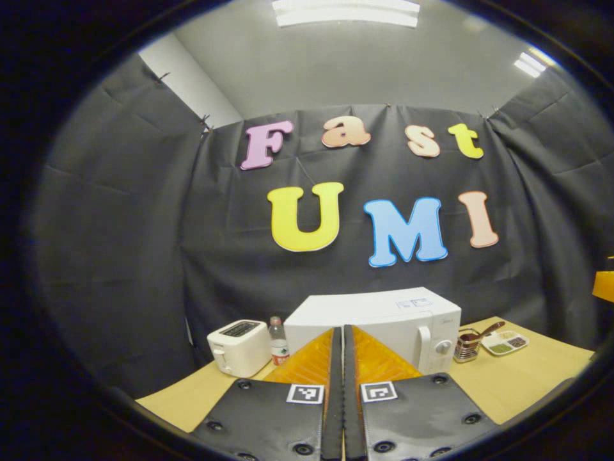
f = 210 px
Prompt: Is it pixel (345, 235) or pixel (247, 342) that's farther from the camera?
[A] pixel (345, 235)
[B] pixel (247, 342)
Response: [A]

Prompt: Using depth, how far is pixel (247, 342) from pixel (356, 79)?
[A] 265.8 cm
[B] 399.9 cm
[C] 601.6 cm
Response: [A]

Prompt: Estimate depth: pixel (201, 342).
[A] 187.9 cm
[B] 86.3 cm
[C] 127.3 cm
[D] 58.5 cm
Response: [B]

